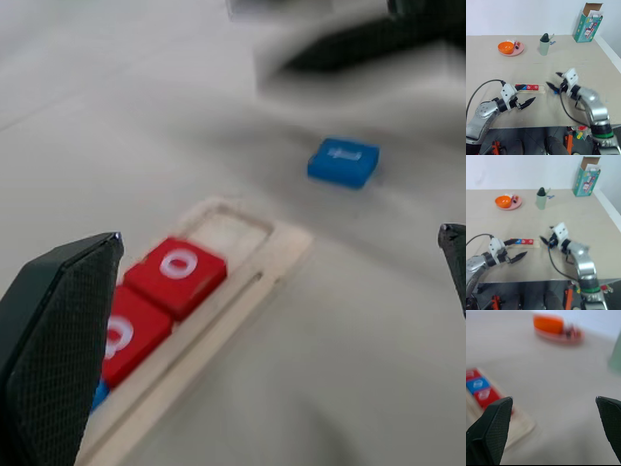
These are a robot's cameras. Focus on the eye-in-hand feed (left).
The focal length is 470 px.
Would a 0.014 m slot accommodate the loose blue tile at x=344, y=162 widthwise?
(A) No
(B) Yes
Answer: (A) No
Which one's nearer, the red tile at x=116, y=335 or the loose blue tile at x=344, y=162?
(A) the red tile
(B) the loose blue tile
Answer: (A) the red tile
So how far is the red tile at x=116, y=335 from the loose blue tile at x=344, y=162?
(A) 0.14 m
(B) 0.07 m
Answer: (A) 0.14 m
